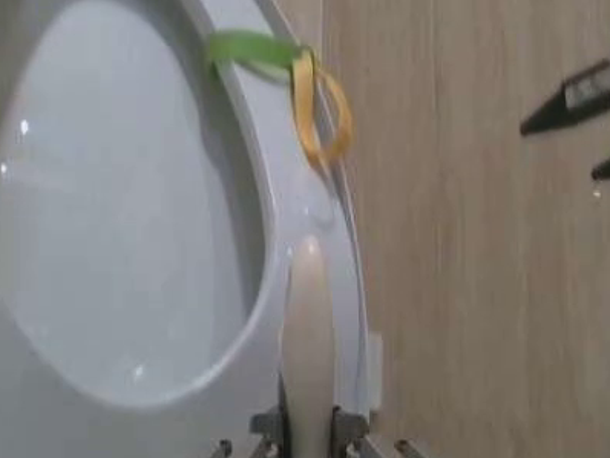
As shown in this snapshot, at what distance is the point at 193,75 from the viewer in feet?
1.462

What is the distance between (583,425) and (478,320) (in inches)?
5.75

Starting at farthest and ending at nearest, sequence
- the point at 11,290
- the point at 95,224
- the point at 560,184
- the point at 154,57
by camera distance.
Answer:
the point at 560,184
the point at 154,57
the point at 95,224
the point at 11,290

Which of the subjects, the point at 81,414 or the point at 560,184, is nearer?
the point at 81,414

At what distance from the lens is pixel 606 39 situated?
58.0 cm

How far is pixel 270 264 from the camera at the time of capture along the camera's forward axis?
360 millimetres

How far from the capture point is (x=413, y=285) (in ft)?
2.338

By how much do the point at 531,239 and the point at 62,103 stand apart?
1.682ft

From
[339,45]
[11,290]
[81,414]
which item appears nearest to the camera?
[81,414]

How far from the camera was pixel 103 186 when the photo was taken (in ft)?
1.235

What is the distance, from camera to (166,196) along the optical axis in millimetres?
408

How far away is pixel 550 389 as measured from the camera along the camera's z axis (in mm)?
558

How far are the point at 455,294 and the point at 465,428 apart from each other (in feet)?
0.422

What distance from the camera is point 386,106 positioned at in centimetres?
80.5

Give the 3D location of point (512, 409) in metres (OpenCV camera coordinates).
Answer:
(0.242, 0.159, 0.583)

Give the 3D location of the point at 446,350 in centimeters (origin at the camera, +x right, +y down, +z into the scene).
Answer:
(18.5, 11.9, 65.6)

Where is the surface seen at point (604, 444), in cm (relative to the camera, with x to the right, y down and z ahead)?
(30.8, 16.7, 51.3)

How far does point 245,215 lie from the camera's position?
0.423 m

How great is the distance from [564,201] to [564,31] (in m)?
0.157

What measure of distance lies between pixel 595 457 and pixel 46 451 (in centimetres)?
51.9

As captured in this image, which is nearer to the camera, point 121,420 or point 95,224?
point 121,420

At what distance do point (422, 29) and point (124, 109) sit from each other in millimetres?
516

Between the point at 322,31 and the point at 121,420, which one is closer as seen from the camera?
the point at 121,420
